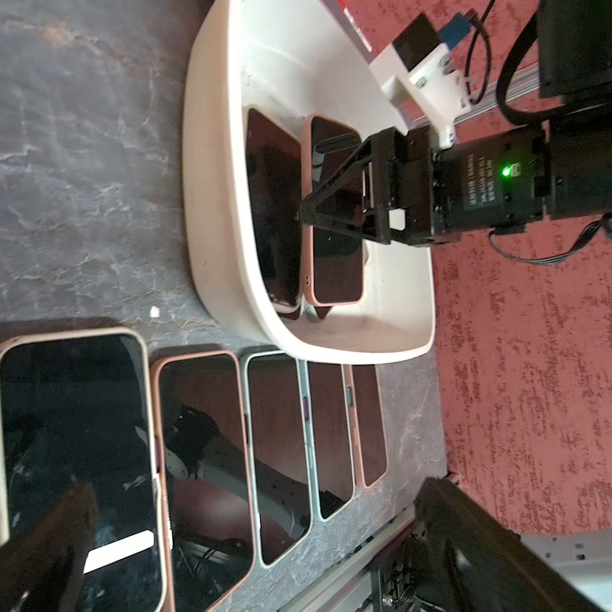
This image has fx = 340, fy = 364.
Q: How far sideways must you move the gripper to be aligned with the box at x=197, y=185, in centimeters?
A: Looks like 4.0 centimetres left.
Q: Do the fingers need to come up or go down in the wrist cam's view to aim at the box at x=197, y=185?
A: It has to go up to point at the box at x=197, y=185.
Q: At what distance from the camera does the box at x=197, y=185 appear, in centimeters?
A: Estimated at 22.1 centimetres.
